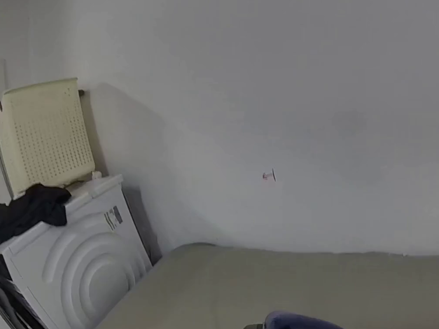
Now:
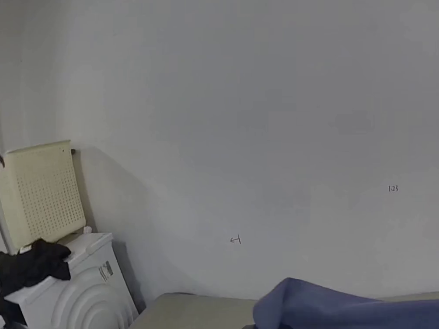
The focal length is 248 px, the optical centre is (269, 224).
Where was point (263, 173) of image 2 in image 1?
[303, 89]
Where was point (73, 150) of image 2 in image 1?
[81, 91]
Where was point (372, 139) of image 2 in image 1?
[435, 54]
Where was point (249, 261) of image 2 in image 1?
[285, 203]
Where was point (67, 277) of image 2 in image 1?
[62, 223]
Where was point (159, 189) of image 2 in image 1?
[176, 119]
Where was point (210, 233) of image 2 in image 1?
[237, 168]
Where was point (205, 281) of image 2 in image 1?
[230, 229]
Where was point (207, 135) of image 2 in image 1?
[232, 49]
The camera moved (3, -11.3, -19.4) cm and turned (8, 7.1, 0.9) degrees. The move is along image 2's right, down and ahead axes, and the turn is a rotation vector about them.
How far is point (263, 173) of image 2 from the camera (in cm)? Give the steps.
Same point in image 1: (303, 89)
Lens distortion: too large to triangulate
Depth ≈ 91.6 cm
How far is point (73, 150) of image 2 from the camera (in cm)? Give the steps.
Same point in image 1: (81, 91)
Lens distortion: too large to triangulate
Depth ≈ 101.2 cm
